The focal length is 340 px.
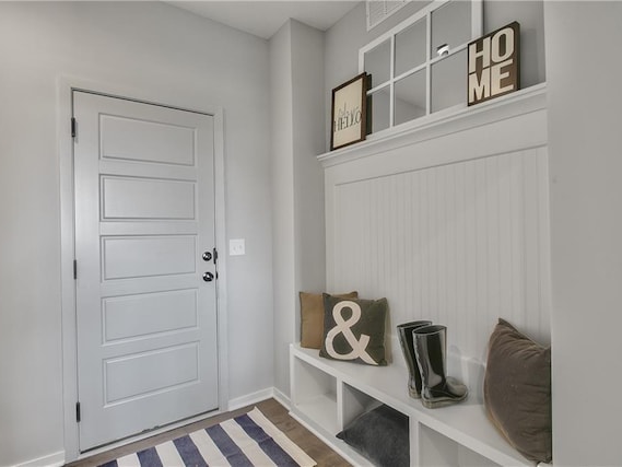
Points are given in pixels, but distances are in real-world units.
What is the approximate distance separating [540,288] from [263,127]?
78.1 inches

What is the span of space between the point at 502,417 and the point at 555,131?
0.96 meters

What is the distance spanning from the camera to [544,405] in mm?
1091

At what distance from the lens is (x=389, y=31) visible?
1971 mm

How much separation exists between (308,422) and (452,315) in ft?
3.70

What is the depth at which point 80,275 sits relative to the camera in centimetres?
182

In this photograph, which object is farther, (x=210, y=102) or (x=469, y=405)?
(x=210, y=102)

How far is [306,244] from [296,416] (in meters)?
1.12

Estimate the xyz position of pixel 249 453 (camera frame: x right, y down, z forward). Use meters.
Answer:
(-0.34, 1.21, 1.83)

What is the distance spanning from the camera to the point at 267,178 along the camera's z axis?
2511 mm

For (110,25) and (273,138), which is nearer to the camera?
(110,25)

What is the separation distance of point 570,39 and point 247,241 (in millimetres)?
1985

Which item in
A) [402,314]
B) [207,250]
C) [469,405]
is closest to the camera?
[469,405]

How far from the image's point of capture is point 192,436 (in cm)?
198

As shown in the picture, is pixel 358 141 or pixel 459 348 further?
pixel 358 141

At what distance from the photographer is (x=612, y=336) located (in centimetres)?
81

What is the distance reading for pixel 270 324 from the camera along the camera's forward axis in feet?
8.30

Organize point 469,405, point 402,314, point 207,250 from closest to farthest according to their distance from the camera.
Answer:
1. point 469,405
2. point 402,314
3. point 207,250

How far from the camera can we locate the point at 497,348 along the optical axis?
130 centimetres

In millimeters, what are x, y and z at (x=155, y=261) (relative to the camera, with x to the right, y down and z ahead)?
(-964, 176, 2043)

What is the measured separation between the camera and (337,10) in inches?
87.5

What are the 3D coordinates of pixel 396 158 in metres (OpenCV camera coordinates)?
(0.47, -0.42, 1.87)

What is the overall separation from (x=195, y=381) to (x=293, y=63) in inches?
88.2
